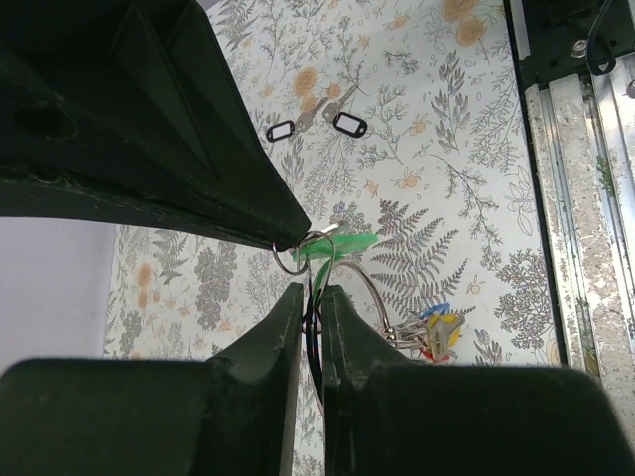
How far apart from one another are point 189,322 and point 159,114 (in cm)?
50.6

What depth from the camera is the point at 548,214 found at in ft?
1.036

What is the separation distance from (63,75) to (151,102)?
2.1 centimetres

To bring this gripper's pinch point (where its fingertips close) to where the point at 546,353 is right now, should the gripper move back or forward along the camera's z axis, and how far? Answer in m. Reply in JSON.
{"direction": "forward", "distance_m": 0.151}

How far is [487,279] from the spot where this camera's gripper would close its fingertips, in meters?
0.239

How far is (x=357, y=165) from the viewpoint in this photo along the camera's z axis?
0.436m

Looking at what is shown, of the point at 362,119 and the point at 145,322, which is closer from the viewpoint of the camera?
the point at 362,119

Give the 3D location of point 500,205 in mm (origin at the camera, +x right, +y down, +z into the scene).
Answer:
(160, -33, 339)

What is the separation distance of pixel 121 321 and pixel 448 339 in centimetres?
56.6

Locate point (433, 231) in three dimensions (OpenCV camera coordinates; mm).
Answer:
(109, -11, 371)

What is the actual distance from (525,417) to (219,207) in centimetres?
8.8

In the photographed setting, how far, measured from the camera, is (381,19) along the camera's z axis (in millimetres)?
453

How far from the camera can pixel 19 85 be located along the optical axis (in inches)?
2.51

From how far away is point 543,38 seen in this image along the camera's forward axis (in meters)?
0.336

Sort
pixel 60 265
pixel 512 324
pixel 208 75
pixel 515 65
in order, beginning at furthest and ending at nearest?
pixel 60 265
pixel 515 65
pixel 512 324
pixel 208 75

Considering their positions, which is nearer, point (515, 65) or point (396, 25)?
point (515, 65)

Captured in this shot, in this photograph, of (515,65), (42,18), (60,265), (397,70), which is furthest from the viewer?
(60,265)

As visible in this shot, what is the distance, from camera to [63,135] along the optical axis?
7.4cm

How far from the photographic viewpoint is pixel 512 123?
346 mm

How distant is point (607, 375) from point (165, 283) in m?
0.565

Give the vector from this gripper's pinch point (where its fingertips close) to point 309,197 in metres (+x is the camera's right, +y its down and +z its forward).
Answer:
(-0.009, -0.074, 0.320)

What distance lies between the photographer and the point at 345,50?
47.7 centimetres

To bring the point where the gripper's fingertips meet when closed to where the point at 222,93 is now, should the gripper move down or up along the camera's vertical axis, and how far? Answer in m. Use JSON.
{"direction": "up", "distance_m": 0.064}

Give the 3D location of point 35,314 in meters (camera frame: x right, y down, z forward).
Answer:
(-0.475, 0.120, 0.636)

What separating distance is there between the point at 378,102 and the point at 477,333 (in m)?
0.268

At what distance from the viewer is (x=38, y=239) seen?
2.153ft

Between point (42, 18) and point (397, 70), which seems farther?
point (397, 70)
